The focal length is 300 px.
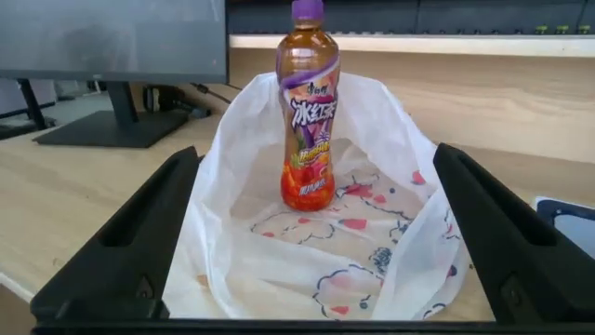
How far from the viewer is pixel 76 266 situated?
0.219 ft

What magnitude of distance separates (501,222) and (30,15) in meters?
0.741

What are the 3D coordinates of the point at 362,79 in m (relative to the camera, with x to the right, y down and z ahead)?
(0.082, -0.108, 0.376)

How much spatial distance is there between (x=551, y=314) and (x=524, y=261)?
0.012m

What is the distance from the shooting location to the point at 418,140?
35.3cm

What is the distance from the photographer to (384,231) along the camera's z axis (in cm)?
33.6

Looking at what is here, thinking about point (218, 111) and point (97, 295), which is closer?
point (97, 295)

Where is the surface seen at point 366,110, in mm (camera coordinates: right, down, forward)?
(89, -72, 383)

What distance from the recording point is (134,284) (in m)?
0.071

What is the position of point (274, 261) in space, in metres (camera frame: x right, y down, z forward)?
(-0.019, 0.087, 0.285)

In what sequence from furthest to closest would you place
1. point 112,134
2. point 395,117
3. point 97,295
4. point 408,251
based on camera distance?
point 112,134 → point 395,117 → point 408,251 → point 97,295

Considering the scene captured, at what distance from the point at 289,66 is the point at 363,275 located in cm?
20.2

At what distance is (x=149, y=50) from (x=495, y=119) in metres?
0.601

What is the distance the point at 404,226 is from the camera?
339mm

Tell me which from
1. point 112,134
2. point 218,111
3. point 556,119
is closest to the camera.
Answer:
point 556,119

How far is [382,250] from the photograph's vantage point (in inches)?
12.06

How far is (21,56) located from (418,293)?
744mm

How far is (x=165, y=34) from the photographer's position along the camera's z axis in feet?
1.767

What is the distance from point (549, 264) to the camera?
0.068 m

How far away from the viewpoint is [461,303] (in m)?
0.248

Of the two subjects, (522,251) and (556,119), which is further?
(556,119)

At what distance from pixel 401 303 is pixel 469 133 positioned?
0.393 meters

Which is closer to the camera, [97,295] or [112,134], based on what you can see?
[97,295]
